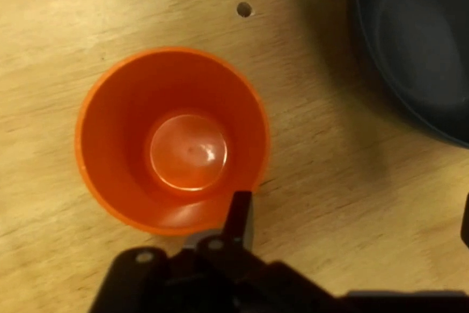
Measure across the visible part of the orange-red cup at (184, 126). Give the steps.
True span ≈ 8.7 cm
Edge pixels: (107, 210), (236, 71)
Span in pixels = √((236 - 107)² + (210 - 71)²) = 190 px
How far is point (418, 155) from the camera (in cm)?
27.0
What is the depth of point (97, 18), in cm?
24.0
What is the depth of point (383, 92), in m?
0.22
